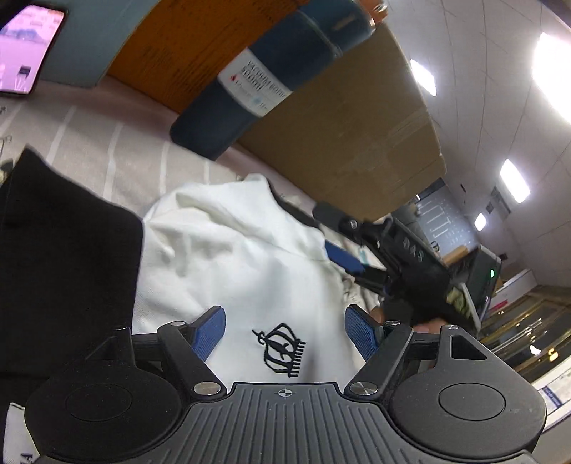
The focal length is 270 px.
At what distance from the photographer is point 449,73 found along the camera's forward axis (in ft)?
8.453

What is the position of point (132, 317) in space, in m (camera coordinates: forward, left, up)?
(0.109, 0.074, -0.035)

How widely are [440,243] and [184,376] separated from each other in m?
6.326

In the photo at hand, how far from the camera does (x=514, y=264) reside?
384.2 cm

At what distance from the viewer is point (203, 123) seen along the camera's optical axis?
0.206 meters

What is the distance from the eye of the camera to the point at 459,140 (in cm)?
382.4

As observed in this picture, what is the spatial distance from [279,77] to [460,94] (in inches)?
160.95

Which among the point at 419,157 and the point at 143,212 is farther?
the point at 419,157

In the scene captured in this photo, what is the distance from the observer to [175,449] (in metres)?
0.037

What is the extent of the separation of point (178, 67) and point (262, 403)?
0.925ft

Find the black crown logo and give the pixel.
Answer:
[281,351]

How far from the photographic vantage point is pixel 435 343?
8.2 centimetres

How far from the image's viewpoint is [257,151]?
14.20 inches

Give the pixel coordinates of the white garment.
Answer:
(228,257)

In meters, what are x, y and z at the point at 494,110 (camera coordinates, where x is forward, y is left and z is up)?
(2.174, -2.530, 1.646)

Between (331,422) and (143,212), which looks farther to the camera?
(143,212)

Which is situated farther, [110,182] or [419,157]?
[419,157]

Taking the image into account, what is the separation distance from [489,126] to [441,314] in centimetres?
388.4

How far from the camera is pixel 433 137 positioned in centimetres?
41.0
